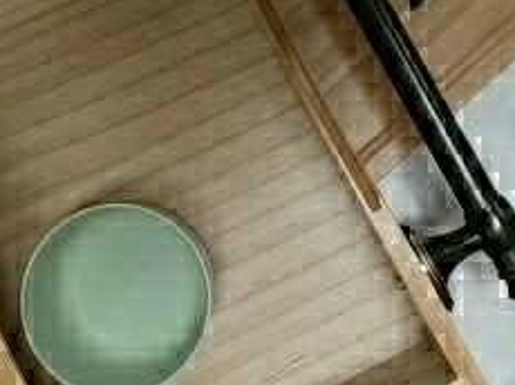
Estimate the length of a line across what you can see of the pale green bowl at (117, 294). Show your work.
True size ~ 11.6 cm
Opposite edges: (21, 295), (211, 295)
Size in pixels = 211 - 21 = 190 px
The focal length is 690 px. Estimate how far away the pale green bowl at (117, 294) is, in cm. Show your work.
Distance = focal length * true size / size in pixels = 690 * 11.6 / 190 = 42.1 cm
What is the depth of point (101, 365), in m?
0.44
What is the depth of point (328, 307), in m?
0.45
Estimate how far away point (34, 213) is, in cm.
45.9
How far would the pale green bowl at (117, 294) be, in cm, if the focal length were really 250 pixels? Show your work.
Distance = focal length * true size / size in pixels = 250 * 11.6 / 190 = 15.3 cm
